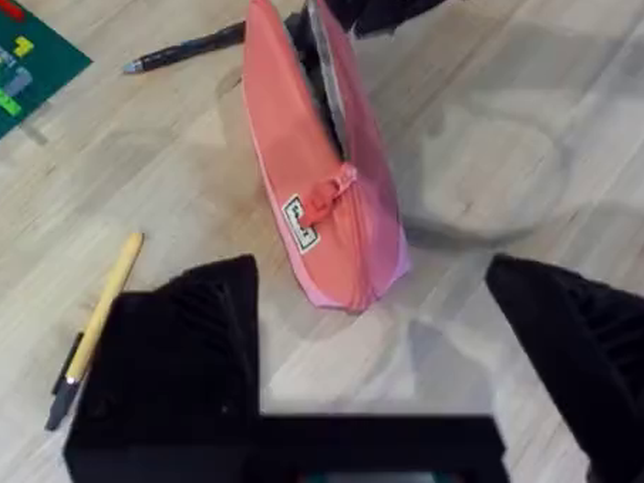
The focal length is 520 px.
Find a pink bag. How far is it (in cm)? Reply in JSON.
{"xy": [324, 171], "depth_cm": 30.5}
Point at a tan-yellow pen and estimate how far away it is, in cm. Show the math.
Position in the image: (120, 272)
Endpoints: (50, 429), (136, 233)
Apparent size = sqrt((136 - 50)**2 + (429 - 233)**2) = 214 px
Actual size ~ 14.3 cm
Depth = focal length * actual size / apparent size = 520 * 14.3 / 214 = 34.7 cm
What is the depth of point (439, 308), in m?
0.362
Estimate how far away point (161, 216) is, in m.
0.395
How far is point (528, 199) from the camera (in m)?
0.391
